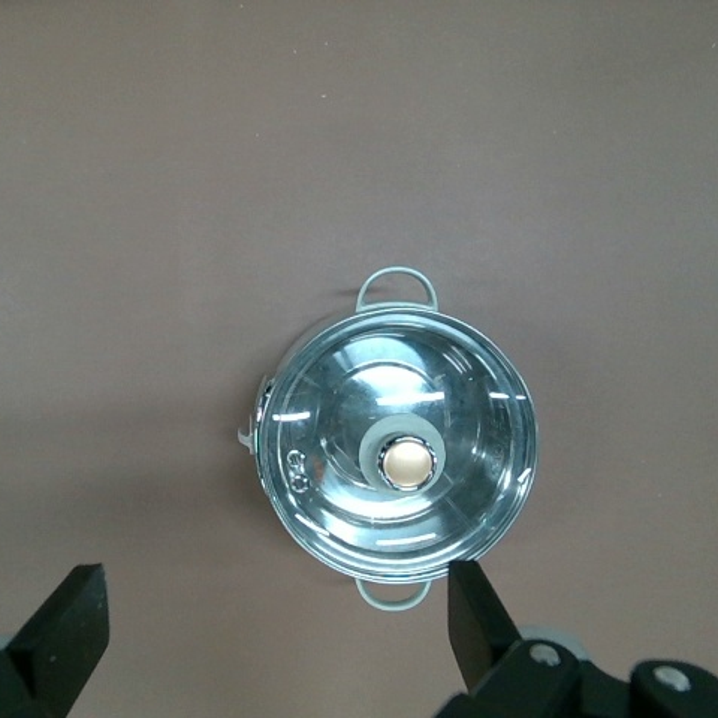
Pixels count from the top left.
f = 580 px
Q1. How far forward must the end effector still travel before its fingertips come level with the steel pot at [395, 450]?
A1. 0.283 meters.

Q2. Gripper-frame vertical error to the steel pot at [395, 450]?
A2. 0.043 meters down.

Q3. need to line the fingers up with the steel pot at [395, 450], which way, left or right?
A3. Right.

